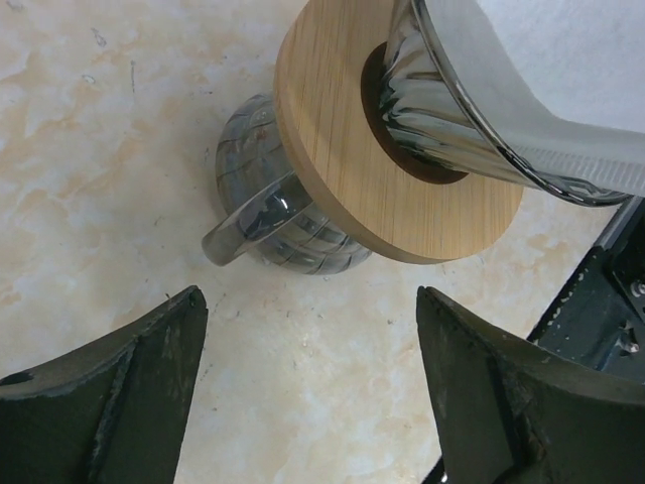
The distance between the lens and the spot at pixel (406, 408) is 26.7 cm.
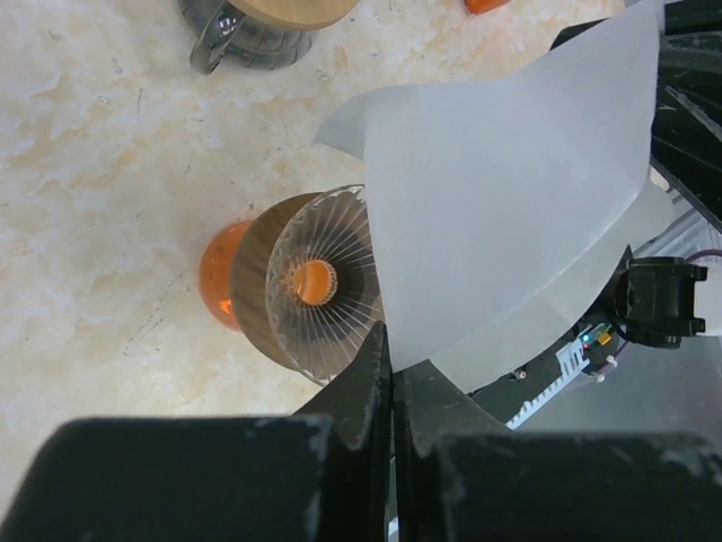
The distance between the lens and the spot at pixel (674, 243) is 64.5 cm.
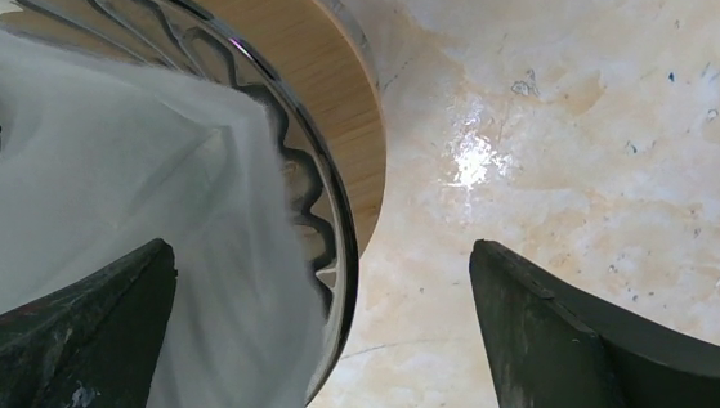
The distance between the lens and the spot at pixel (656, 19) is 23.4 cm.
